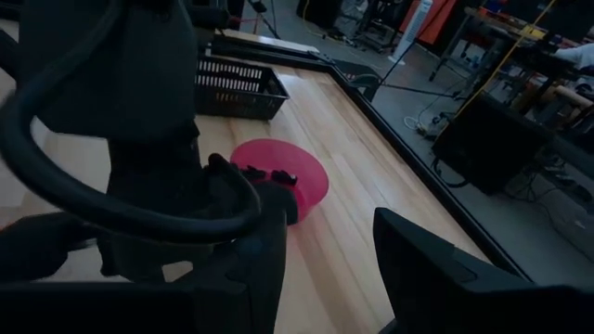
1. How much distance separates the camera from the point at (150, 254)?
Somewhere near 6.1 in.
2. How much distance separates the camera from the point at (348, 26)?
Somewhere near 182.6 in.
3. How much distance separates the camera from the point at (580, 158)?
Somewhere near 77.7 in.
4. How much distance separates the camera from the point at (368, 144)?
Somewhere near 22.3 in.
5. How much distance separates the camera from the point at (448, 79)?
Somewhere near 161.6 in.
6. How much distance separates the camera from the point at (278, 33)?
Somewhere near 133.5 in.
